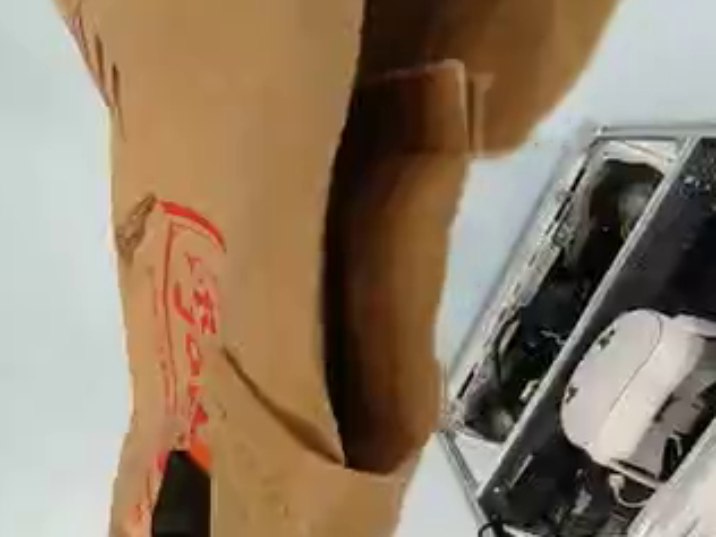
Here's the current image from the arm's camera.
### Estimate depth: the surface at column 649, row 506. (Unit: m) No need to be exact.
0.51 metres or so.

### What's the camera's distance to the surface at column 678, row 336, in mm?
Looks like 596 millimetres.

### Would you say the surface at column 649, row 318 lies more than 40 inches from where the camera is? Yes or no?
no

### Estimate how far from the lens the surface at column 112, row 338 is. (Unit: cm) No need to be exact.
It's roughly 95 centimetres from the lens.

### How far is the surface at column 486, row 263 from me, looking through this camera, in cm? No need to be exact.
Estimated at 102 centimetres.

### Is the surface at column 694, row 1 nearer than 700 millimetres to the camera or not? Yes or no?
no

